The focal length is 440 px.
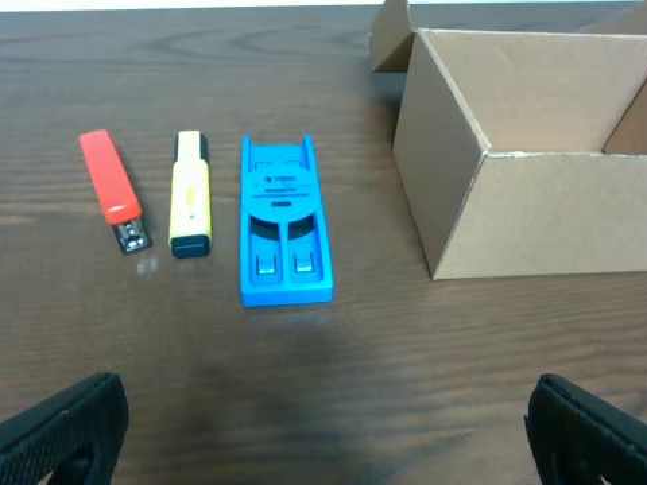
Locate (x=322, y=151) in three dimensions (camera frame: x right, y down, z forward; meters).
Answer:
(-0.001, -0.074, 0.357)

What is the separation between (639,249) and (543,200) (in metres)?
0.090

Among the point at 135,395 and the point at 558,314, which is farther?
the point at 558,314

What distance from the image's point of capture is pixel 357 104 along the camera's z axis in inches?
16.01

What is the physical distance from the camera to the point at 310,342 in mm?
242

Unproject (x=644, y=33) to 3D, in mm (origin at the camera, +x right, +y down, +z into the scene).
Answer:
(250, -163, 337)

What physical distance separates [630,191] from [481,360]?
4.61 inches

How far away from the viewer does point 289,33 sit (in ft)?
1.636

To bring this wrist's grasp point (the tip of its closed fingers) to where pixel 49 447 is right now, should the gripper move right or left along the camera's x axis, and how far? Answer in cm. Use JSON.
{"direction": "left", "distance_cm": 4.4}

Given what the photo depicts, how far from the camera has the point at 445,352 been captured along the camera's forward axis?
9.57 inches

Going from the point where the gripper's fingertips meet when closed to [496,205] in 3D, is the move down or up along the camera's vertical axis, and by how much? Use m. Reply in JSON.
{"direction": "up", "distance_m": 0.053}

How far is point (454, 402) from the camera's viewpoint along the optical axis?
22.4 centimetres

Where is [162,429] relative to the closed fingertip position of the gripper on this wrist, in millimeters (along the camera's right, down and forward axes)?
(-76, 55, 112)

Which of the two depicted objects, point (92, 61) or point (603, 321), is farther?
point (92, 61)

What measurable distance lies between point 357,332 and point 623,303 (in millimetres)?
171

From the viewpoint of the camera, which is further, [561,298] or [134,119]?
[134,119]

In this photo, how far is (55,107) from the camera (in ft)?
1.235

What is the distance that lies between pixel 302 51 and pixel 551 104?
0.852ft

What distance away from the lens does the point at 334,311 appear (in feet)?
0.840

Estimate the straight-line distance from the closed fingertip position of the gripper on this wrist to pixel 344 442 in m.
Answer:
0.129

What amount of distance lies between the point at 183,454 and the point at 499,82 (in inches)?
12.38

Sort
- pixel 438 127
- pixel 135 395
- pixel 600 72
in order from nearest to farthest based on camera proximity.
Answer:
pixel 135 395 → pixel 438 127 → pixel 600 72

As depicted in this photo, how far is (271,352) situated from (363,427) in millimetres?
61

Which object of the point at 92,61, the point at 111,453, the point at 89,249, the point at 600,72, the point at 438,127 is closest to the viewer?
the point at 111,453

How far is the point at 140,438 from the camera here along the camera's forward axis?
204 millimetres

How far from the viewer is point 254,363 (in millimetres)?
233

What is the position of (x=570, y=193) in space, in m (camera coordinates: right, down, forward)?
(0.127, -0.025, 0.224)
